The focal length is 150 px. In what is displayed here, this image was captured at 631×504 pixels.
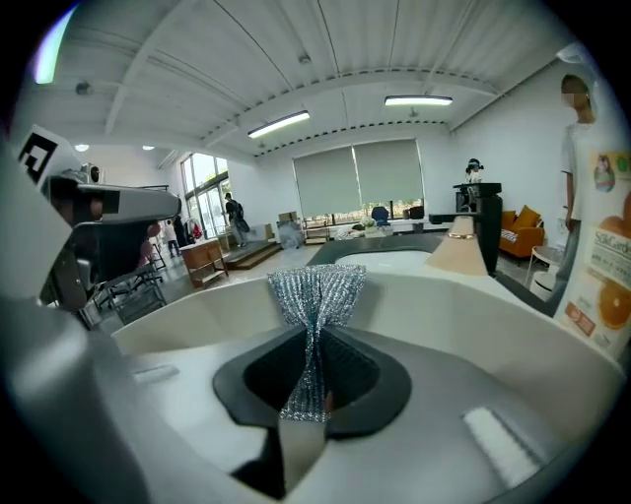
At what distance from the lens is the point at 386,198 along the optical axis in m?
3.668

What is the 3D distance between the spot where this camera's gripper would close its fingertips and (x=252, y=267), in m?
3.270

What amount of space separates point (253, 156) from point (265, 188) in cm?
104.2

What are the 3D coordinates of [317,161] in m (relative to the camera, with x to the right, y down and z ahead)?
(0.073, -2.541, 3.768)

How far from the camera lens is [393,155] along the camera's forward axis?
319.1 centimetres

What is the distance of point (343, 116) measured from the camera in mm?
2480

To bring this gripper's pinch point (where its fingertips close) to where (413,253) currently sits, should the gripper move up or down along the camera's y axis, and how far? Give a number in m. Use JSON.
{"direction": "up", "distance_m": 0.052}

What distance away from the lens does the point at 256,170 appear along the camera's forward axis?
4070 millimetres

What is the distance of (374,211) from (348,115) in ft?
7.387

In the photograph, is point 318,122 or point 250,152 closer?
point 318,122

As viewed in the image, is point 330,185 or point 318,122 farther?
point 330,185

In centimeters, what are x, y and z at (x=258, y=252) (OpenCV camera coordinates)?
(-144.8, -1.6, 368.5)

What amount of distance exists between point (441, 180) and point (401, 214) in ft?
4.580

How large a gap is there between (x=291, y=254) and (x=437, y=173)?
4284 millimetres

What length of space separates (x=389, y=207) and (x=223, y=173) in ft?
18.041

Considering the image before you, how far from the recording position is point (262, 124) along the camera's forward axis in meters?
2.336

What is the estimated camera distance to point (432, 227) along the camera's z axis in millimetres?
3360

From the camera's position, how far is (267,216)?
14.749 ft

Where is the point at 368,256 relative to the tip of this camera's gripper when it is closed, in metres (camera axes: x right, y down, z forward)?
(0.174, -0.042, 0.348)

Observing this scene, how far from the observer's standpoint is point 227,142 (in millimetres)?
2615

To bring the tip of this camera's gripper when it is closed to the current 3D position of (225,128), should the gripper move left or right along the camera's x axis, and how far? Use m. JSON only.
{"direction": "left", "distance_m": 1.607}

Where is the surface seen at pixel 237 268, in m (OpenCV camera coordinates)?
(-1.743, 0.338, 3.097)

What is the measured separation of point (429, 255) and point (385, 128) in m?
4.255

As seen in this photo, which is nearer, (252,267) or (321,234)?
(252,267)

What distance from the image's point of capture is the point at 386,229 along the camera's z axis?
9.321 feet
